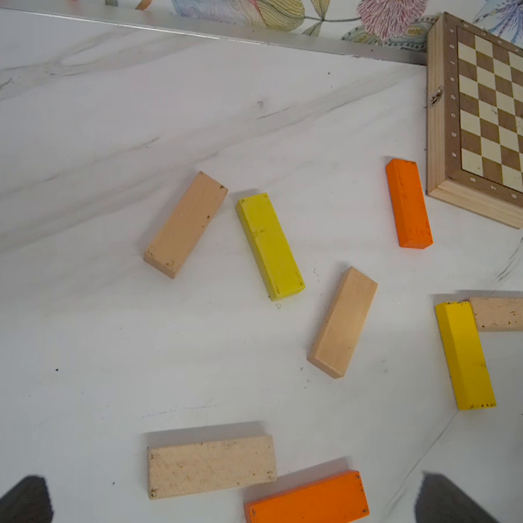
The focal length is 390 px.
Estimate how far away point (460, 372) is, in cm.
33.9
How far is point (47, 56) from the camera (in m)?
0.351
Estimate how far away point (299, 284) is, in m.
0.324
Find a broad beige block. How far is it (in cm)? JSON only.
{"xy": [200, 467], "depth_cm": 26.2}
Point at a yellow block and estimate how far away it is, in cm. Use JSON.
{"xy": [269, 244], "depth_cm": 33.0}
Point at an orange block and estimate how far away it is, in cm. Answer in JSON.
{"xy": [315, 508], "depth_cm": 27.3}
